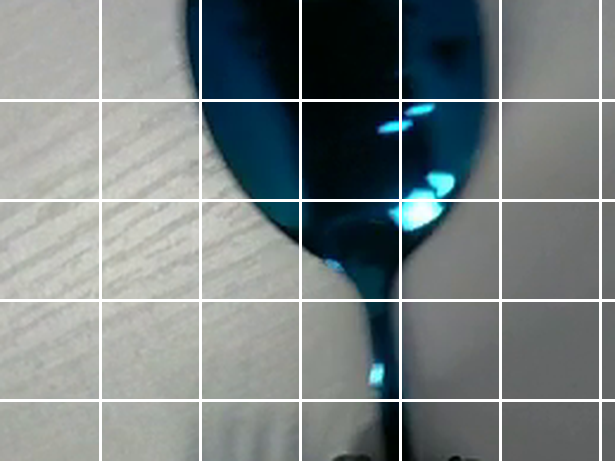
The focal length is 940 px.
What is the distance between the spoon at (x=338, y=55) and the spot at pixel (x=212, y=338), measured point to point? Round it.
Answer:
5 centimetres
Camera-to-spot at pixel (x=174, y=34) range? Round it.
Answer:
14 centimetres
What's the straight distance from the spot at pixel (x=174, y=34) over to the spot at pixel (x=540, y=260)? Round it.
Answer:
6 centimetres
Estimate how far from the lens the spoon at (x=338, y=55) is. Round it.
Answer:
13 centimetres
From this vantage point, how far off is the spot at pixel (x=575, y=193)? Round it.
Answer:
14 centimetres
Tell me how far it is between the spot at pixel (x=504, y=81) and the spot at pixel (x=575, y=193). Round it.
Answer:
2 centimetres
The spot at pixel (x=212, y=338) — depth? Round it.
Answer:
15 centimetres
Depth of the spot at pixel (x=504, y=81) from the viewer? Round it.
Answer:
14 centimetres
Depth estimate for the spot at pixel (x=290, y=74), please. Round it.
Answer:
13 centimetres
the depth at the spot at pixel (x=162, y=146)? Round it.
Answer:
15 centimetres
